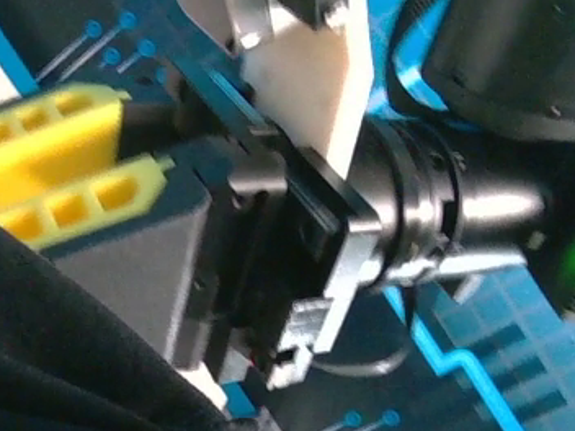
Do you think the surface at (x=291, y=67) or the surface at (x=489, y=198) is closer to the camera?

the surface at (x=291, y=67)

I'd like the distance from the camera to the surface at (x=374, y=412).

Looks like 73.4 centimeters.

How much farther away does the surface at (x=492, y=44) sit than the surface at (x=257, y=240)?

About 3.4 centimeters further away.

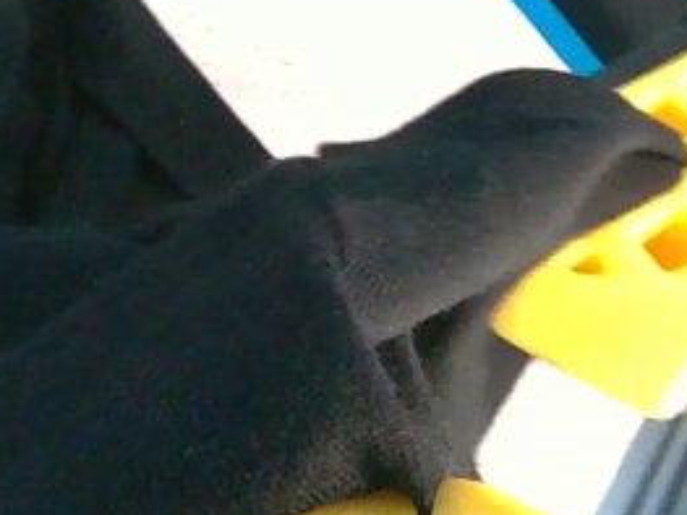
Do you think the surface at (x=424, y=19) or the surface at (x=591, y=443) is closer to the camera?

the surface at (x=591, y=443)

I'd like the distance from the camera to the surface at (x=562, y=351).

Looks like 16.9 centimeters.

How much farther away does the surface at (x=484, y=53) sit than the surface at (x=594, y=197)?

About 46.9 centimeters further away.

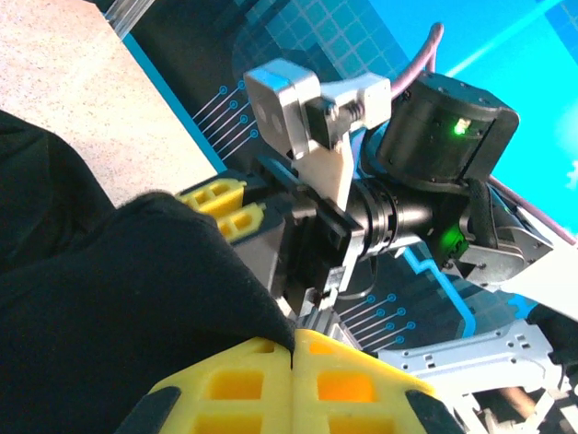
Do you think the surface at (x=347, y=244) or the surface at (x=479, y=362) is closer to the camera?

the surface at (x=347, y=244)

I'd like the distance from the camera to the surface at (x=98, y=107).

Looks like 53.7 centimeters.

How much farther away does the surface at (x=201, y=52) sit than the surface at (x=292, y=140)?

About 56.6 centimeters further away.

